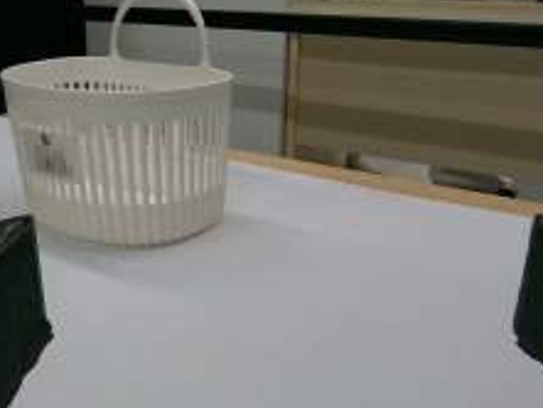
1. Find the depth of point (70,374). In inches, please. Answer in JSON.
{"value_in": 8.9}
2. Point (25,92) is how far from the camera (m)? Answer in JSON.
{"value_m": 0.307}
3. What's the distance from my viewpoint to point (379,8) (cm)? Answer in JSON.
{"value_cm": 137.3}
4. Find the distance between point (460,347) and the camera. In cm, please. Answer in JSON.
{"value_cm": 25.9}
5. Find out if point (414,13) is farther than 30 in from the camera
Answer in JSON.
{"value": true}
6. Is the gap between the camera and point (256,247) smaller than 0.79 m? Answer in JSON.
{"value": true}
